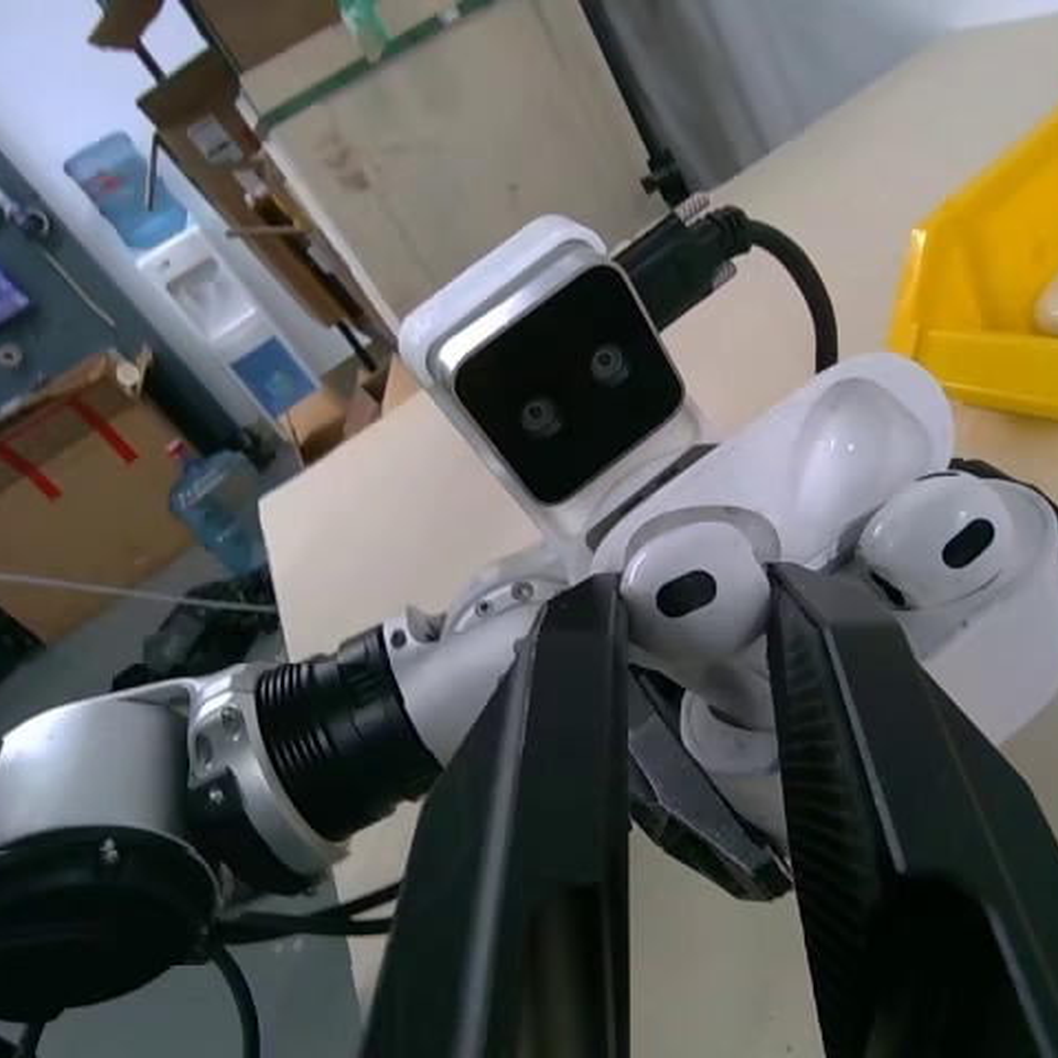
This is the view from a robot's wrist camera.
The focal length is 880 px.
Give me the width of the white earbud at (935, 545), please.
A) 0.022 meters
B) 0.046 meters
A
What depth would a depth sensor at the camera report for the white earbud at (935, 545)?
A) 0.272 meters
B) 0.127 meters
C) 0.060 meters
B
